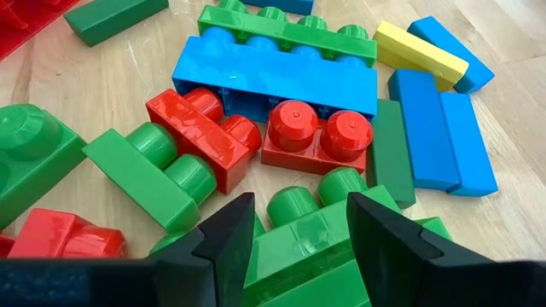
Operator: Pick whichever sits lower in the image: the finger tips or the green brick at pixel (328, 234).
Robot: the green brick at pixel (328, 234)
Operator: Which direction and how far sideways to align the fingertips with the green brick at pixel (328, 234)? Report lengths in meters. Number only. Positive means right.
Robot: 0.015
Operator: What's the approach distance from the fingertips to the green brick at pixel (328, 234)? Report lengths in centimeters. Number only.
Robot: 1.6
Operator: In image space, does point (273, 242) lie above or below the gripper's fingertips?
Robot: below
